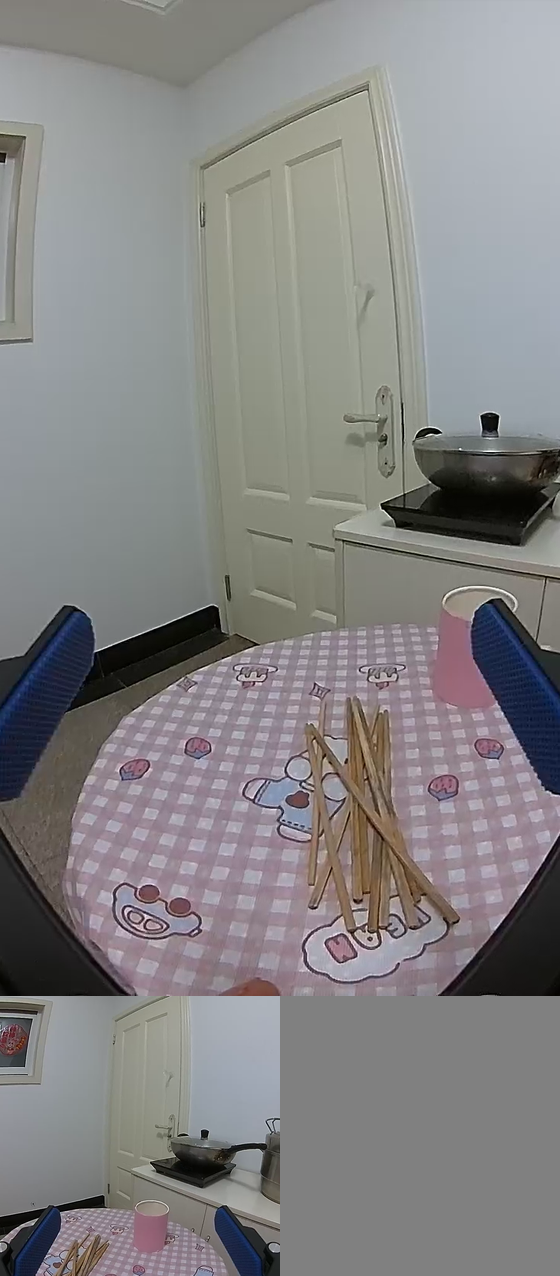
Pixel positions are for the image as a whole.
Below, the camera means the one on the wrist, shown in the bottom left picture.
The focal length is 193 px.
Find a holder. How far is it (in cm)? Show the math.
Pixel: (151, 1226)
Edges: (133, 1225), (167, 1226)
Size in pixels = sqrt((167 - 133)^2 + (1226 - 1225)^2) = 34 px
True size ≈ 7.9 cm
Depth = focal length * true size / size in pixels = 193 * 7.9 / 34 = 44.8 cm
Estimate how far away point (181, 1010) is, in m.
1.07
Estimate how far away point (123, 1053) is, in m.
1.62
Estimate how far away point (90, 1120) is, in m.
1.85
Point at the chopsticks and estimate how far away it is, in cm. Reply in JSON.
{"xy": [75, 1274], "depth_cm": 32.3}
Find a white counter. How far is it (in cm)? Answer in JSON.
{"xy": [247, 1199], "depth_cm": 57.7}
